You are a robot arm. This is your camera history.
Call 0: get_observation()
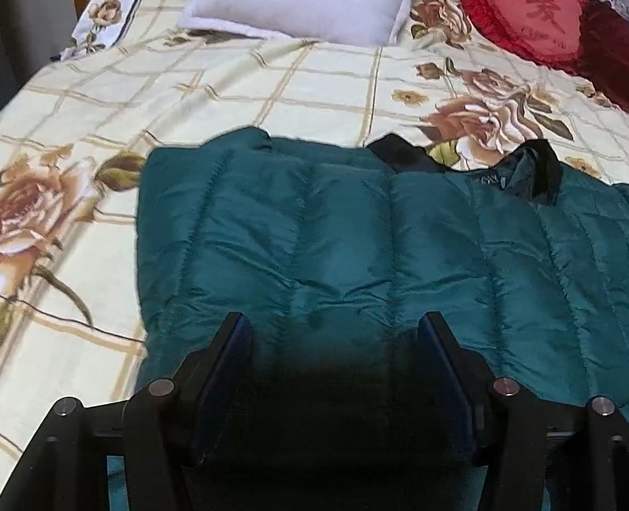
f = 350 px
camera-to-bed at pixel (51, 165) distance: 28.4 centimeters.
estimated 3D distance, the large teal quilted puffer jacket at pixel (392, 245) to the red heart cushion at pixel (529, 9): 91.7 centimeters.
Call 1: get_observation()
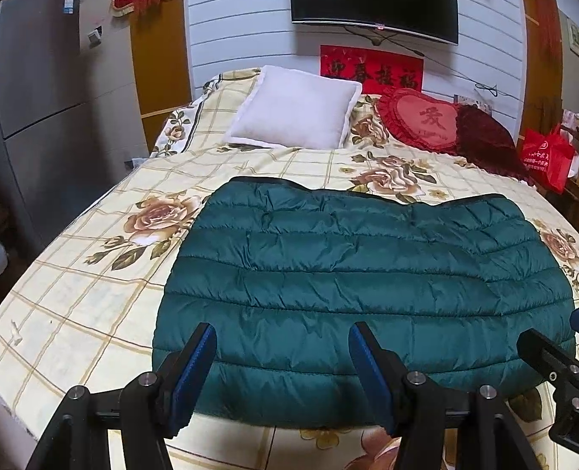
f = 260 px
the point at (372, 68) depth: 99.1 centimeters.
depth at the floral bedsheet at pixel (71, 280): 32.6 centimeters.
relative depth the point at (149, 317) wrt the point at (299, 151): -49.2 centimeters.
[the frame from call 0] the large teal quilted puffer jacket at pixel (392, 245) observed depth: 16.7 centimeters.
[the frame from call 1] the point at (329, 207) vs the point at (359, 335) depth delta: 17.5 centimeters.
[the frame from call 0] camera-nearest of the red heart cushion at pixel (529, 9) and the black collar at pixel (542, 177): The black collar.
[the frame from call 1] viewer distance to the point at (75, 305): 28.2 centimeters.
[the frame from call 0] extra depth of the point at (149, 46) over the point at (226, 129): 15.7 centimeters.
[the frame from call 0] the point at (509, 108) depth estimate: 35.4 centimeters.
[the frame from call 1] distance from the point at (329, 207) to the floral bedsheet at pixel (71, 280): 43.0 centimeters.
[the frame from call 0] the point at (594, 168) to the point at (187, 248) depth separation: 16.1 centimeters.
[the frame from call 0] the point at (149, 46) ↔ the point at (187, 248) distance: 53.1 centimeters.
